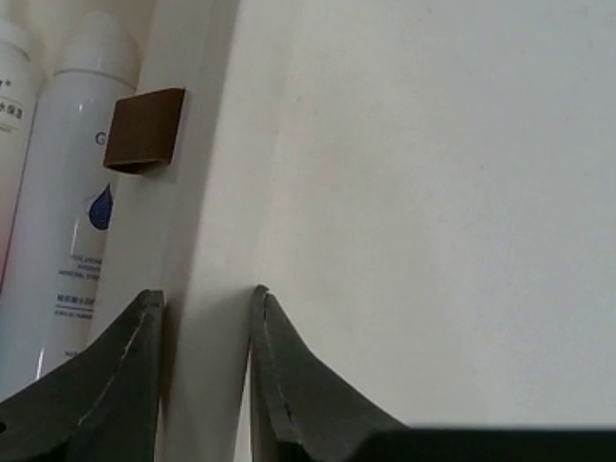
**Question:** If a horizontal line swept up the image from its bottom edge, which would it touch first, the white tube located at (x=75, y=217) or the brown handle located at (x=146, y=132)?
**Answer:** the white tube

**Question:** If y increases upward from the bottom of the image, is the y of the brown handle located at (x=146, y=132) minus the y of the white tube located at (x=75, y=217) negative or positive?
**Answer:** positive

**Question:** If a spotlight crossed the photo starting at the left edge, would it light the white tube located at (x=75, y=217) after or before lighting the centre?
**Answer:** before

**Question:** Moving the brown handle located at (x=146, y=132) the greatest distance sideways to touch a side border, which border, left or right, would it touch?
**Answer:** right

